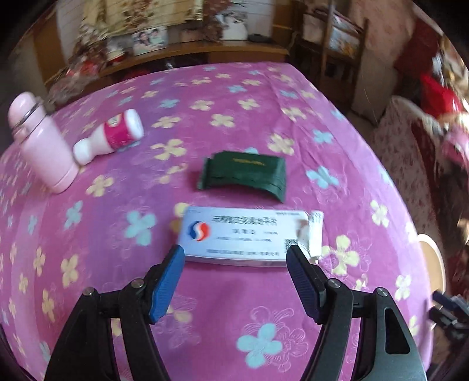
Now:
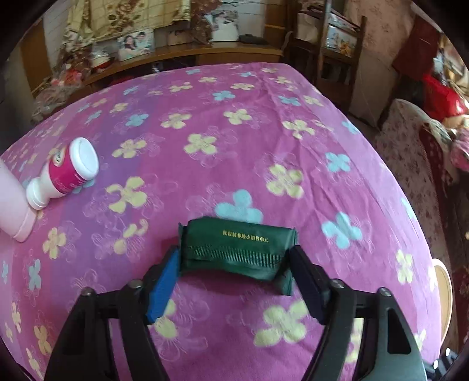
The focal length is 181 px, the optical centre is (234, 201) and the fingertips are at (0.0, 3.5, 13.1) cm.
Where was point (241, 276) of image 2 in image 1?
[246, 187]
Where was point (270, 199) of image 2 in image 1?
[270, 154]
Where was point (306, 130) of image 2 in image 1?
[300, 115]
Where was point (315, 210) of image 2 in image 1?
[302, 163]
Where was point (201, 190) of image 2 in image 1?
[224, 146]
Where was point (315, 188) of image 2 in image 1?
[303, 150]
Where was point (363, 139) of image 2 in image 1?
[348, 124]
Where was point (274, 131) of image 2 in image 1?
[275, 114]
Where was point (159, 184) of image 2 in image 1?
[194, 143]
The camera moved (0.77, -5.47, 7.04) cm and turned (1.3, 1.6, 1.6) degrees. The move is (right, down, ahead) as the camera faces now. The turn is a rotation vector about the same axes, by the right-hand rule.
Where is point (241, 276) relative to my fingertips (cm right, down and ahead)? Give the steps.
Same point in image 1: (246, 187)
Lens distortion: small
Without the rotation = (246, 187) rotated by (-1.3, -1.6, -1.6) degrees = (241, 191)
Shift in y = 191 - 276 = -85 px
Pixels from centre = 191 - 201 = -10 px
Depth = (focal length * move down - pixels from centre * move ahead) / shift = (181 * (-5.47) - (-10) * 7.04) / (-85) = (-990.07 - (-70.4)) / (-85) = -919.67 / (-85) = 10.8 cm
Right of the camera: about 0.5 cm
Down from the camera: about 4.8 cm
From the fingertips = (right, down, depth) - fingertips = (0.5, 4.8, 10.8) - (0.0, 3.5, 13.1) = (0.5, 1.3, -2.3) cm
Is that point where the fingertips would close? maybe
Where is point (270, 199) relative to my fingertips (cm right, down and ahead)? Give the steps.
Same point in image 1: (270, 154)
Lens distortion: too large to triangulate
Estimated depth: about 15.2 cm
Right of the camera: about 3.2 cm
Down from the camera: about -0.2 cm
From the fingertips = (right, down, depth) - fingertips = (3.2, -0.2, 15.2) - (0.0, 3.5, 13.1) = (3.2, -3.7, 2.1) cm
Is that point where the fingertips would close? no
